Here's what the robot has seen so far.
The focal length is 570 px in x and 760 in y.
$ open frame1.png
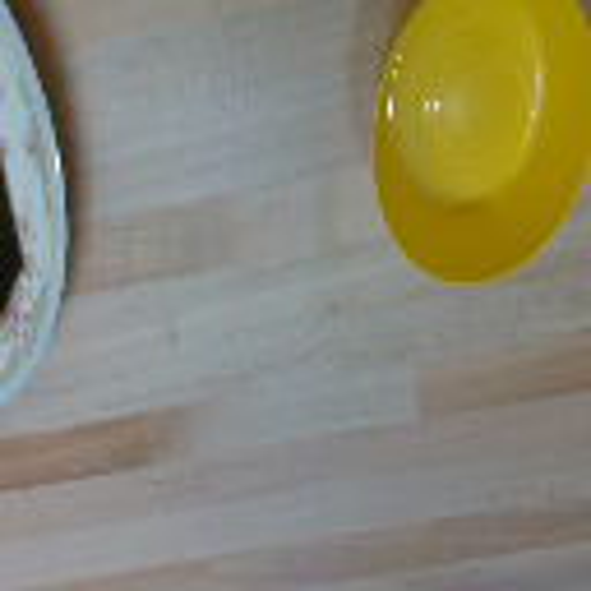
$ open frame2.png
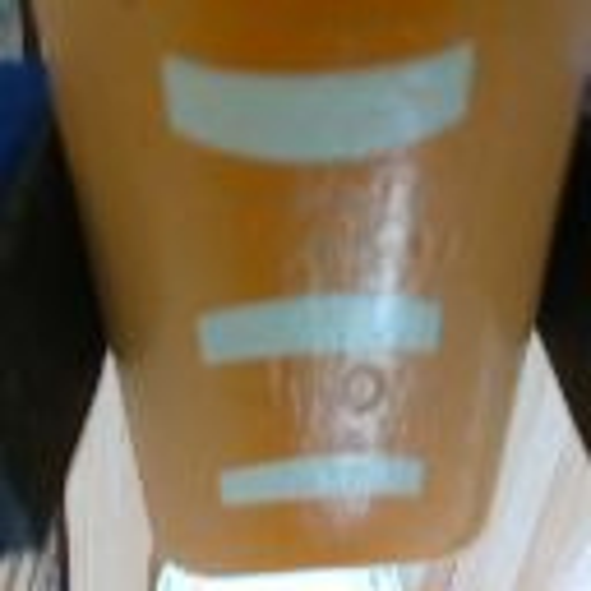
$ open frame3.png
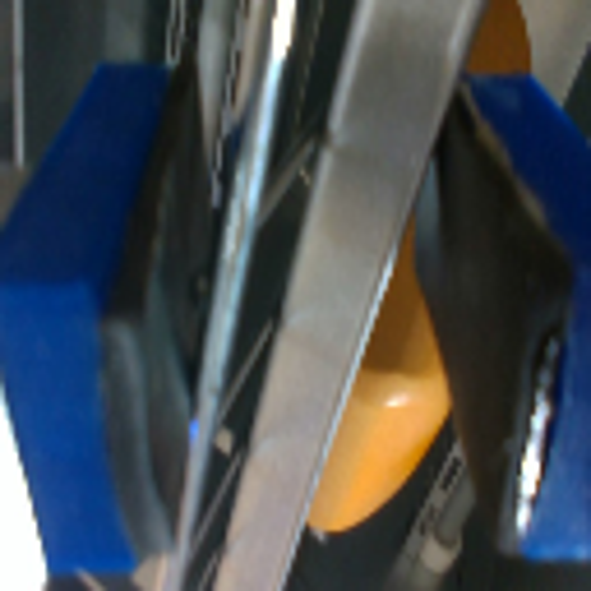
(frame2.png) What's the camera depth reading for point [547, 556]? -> 18 inches
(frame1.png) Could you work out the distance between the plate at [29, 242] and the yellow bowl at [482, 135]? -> 10 inches
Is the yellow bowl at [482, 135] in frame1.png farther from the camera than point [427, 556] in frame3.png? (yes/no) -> yes
